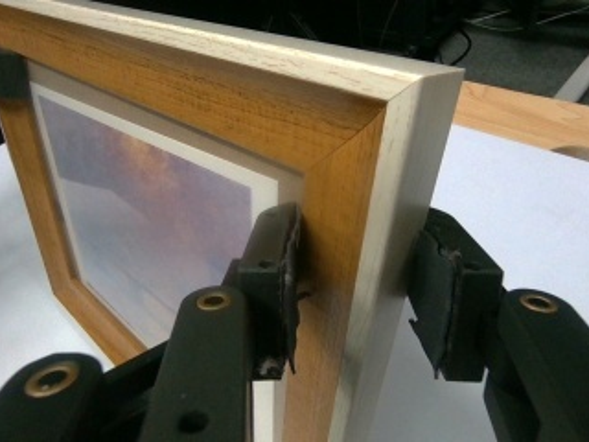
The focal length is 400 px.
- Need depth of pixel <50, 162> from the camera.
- 227mm from the camera.
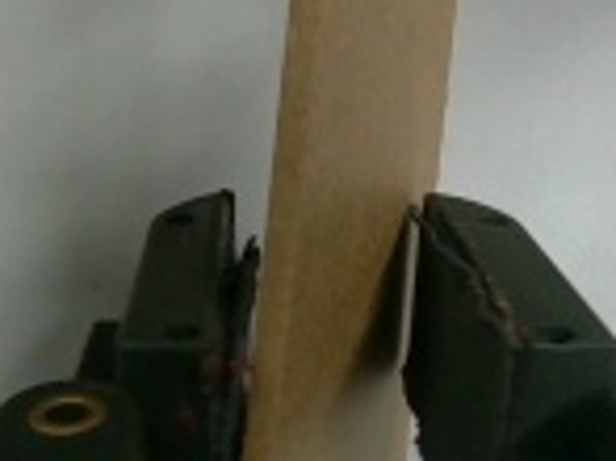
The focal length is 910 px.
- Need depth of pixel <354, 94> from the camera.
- 83mm from the camera.
